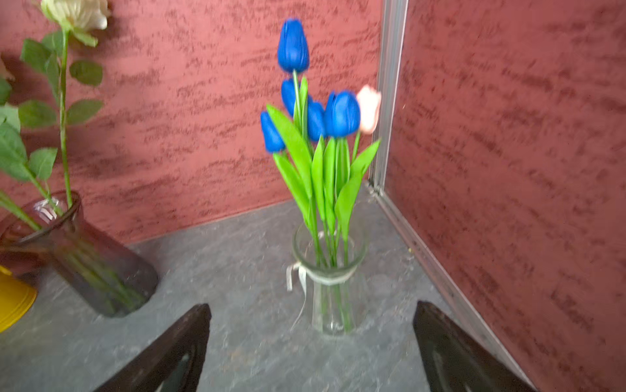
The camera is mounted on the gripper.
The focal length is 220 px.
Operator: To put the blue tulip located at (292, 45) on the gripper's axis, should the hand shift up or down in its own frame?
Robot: In gripper coordinates, the vertical direction toward the blue tulip located at (292, 45) is up.
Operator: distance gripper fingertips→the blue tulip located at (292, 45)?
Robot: Something like 22.1 centimetres.
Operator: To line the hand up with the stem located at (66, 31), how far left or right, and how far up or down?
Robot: Needs 31.7 centimetres to the left and 13.3 centimetres up to point at the stem located at (66, 31).
